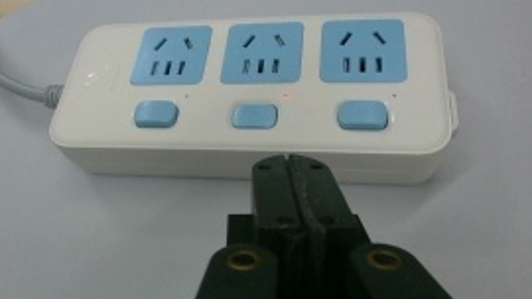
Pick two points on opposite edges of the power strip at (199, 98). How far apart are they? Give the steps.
True size: about 16.7 cm
Opposite edges: (62, 98), (454, 98)
Size in the image = 454 - 62 = 392 px
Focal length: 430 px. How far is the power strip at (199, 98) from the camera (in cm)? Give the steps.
Depth = focal length * true size / size in the image = 430 * 16.7 / 392 = 18.3 cm
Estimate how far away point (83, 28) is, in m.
0.26
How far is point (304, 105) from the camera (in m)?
0.17
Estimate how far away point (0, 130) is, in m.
0.23
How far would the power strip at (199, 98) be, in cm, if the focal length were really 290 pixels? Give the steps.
Depth = focal length * true size / size in the image = 290 * 16.7 / 392 = 12.4 cm
